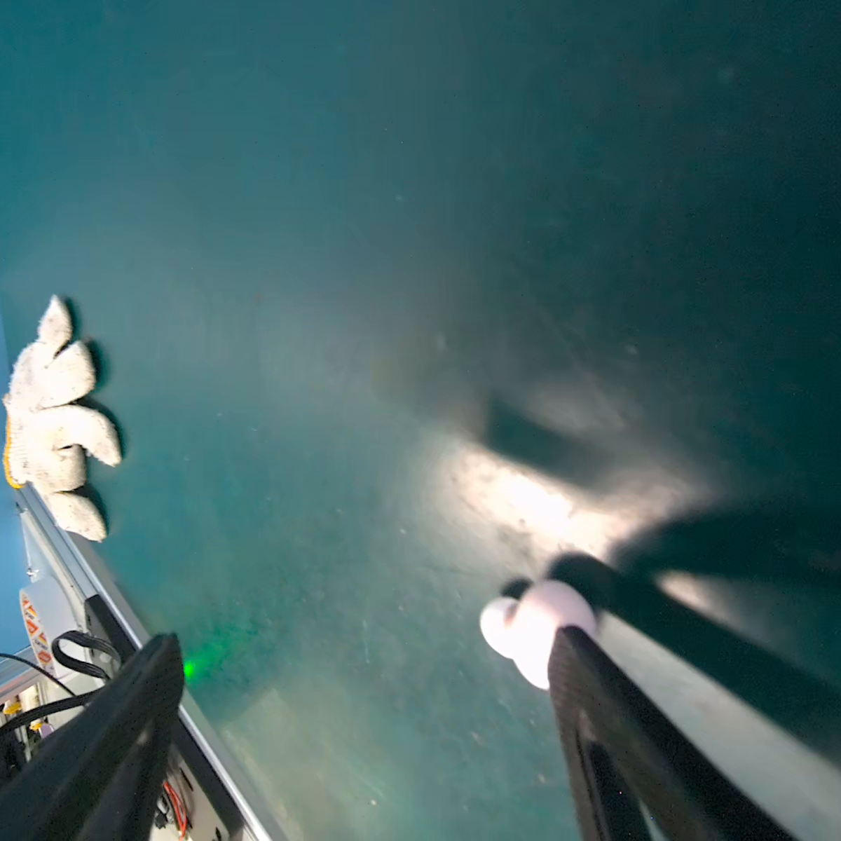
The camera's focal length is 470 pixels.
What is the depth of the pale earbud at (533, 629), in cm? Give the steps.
True size ≈ 2.3 cm
Edge pixels: (507, 658), (572, 587)
Size in the image = sqrt((572 - 507)^2 + (658 - 587)^2) = 96 px
Distance from the camera = focal length * true size / size in the image = 470 * 2.3 / 96 = 11.3 cm
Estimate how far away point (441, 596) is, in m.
0.13
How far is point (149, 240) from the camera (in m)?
0.21
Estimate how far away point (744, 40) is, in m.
0.07
